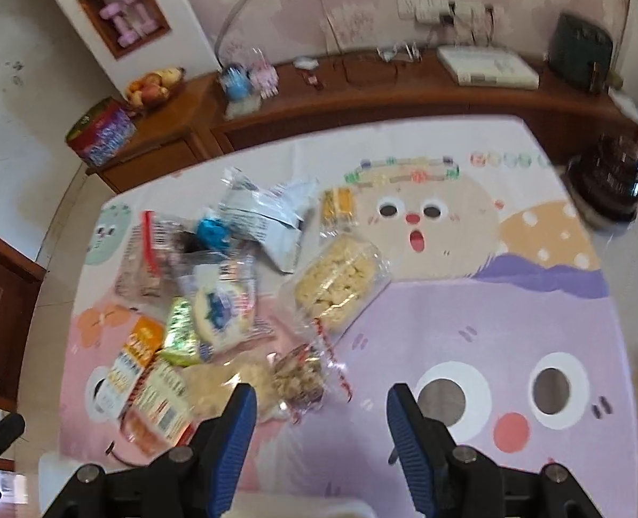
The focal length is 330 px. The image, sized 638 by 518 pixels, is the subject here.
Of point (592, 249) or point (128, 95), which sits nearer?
point (592, 249)

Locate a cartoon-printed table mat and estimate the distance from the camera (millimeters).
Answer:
(506,323), 245 millimeters

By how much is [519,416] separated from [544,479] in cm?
19.5

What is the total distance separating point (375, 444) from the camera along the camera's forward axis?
22.1cm

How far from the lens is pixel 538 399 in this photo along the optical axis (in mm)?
205

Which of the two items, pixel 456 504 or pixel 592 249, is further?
pixel 592 249

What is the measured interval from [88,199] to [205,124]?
4.517 feet

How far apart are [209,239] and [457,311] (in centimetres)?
22.7

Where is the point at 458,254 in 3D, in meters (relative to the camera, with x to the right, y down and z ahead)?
(0.130, -0.007, 0.288)

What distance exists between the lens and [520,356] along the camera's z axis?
0.23 m

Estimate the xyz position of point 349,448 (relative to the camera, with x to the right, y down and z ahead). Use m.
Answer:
(0.024, 0.147, 0.224)

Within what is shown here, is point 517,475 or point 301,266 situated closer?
point 517,475

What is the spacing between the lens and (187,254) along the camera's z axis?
296 mm

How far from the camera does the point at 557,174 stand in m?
1.07

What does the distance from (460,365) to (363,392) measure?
83 mm

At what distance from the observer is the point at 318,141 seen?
0.41m

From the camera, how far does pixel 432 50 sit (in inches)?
41.46

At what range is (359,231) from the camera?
1.066 ft
